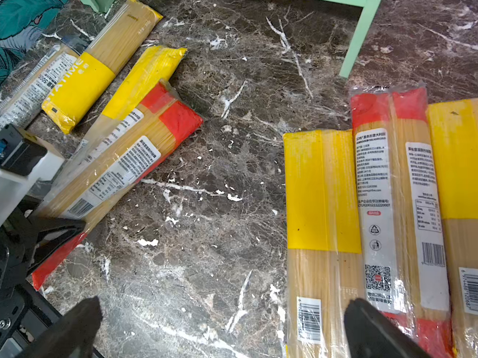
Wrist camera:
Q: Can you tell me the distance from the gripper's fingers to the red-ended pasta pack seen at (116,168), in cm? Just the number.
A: 26.1
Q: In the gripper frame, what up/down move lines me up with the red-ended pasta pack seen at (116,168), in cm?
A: 5.1 down
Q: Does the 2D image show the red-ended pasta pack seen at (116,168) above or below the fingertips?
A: above
